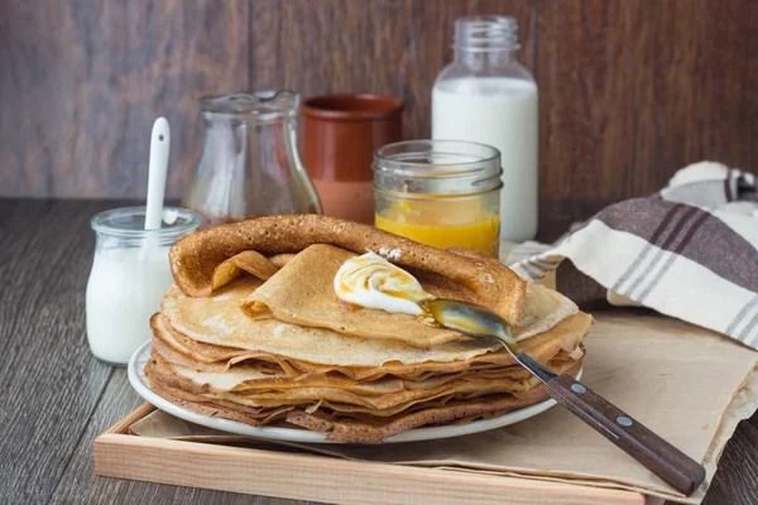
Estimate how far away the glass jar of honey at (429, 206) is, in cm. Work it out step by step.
Opposite edges: (373, 195), (501, 195)
Real size ~ 8.2 cm
Size in pixels = 501 - 373 = 128 px
Focal length ~ 1710 px
Depth = focal length * real size / size in pixels = 1710 * 8.2 / 128 = 109.5 cm
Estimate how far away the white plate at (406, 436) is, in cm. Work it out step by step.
Opposite edges: (129, 359), (535, 416)
Real size ~ 21.2 cm
Size in pixels = sqrt((535 - 129)**2 + (416 - 359)**2) = 410 px
Depth = focal length * real size / size in pixels = 1710 * 21.2 / 410 = 88.4 cm
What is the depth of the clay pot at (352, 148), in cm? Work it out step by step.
Opposite edges: (352, 93), (352, 220)
Real size ~ 9.3 cm
Size in pixels = 220 - 93 = 127 px
Depth = focal length * real size / size in pixels = 1710 * 9.3 / 127 = 125.2 cm
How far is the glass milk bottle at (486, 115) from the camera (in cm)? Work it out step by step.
Opposite edges: (501, 15), (501, 238)
Real size ~ 16.7 cm
Size in pixels = 238 - 15 = 223 px
Depth = focal length * real size / size in pixels = 1710 * 16.7 / 223 = 128.1 cm
